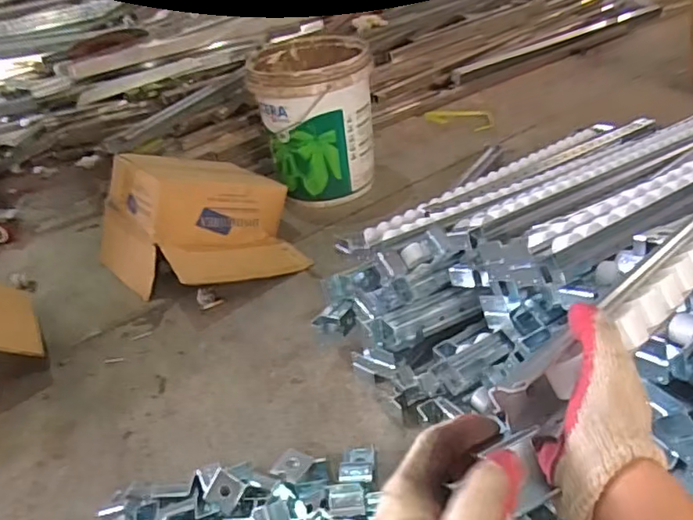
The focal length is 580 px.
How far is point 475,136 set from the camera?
1.81 meters

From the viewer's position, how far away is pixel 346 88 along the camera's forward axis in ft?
4.50

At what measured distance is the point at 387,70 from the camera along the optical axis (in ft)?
7.08

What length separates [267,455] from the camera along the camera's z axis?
2.927ft

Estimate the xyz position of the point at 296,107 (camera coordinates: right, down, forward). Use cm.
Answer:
(-11.5, -35.2, 135.0)

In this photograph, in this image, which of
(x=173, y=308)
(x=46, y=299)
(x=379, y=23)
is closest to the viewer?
(x=173, y=308)

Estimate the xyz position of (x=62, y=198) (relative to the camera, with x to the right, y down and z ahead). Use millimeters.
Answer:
(-853, -185, 1754)

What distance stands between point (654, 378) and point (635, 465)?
0.31 meters

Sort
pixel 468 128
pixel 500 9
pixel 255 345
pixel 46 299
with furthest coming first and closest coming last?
pixel 500 9
pixel 468 128
pixel 46 299
pixel 255 345

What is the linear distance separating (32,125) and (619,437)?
207.5 centimetres

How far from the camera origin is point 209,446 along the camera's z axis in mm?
910

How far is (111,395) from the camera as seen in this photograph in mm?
1027

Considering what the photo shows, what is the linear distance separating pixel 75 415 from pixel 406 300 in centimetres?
60.1

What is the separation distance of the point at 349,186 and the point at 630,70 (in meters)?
1.41

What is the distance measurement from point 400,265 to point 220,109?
1147mm

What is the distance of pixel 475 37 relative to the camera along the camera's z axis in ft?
7.72

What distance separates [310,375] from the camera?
101.6 cm

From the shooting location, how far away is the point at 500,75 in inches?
91.63

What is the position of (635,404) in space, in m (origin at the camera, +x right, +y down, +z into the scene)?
(0.178, 0.089, 0.359)

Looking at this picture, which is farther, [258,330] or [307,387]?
[258,330]

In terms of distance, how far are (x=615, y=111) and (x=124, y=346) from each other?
65.53 inches

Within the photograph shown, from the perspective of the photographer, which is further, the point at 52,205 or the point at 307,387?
the point at 52,205

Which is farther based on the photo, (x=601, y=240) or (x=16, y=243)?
(x=16, y=243)
